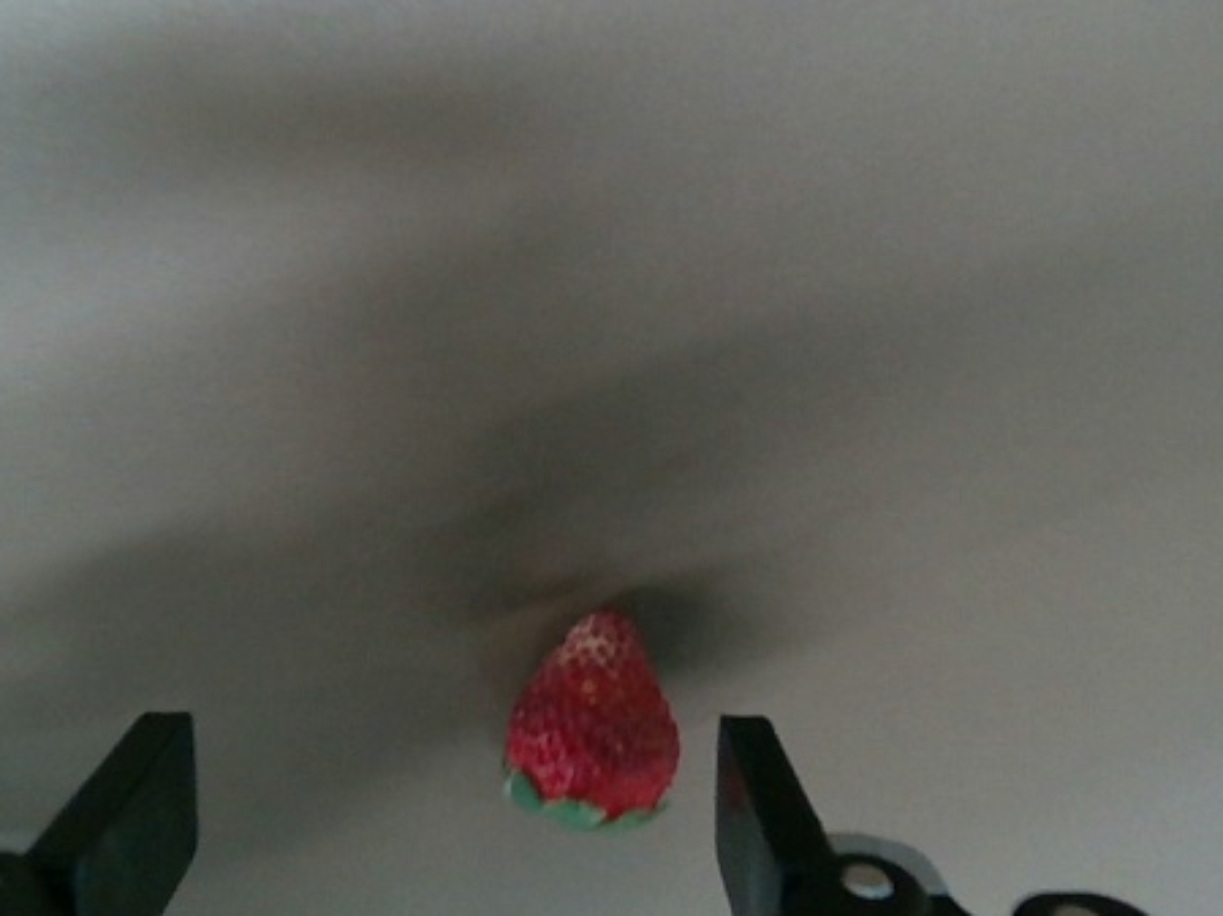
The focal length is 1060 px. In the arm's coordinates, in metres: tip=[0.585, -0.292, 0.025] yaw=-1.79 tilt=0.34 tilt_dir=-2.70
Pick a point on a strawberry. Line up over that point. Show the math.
Strawberry: pixel (588, 762)
Going straight down, the gripper lands at: (430, 643)
Offset right in the image ≈ 0.022 m
Offset up in the image ≈ -0.008 m
Image right, in the arm's axes = (cos(yaw), sin(yaw)) = (cos(-1.79), sin(-1.79)) = (-0.217, -0.976)
Image up, in the arm's axes = (-sin(yaw), cos(yaw)) = (0.976, -0.217)
Move = offset right · image right + offset up · image up = 0.022 · (-0.217, -0.976) + (-0.008) · (0.976, -0.217) = (-0.013, -0.020) m
Goal = tip + move = (0.585, -0.292) + (-0.013, -0.020) = (0.572, -0.312) m
Distance to move = √((-0.013)² + (-0.020)²) = 0.024 m
Lined up before the move (within 0.02 m)? 0.024 ≥ 0.02, so no
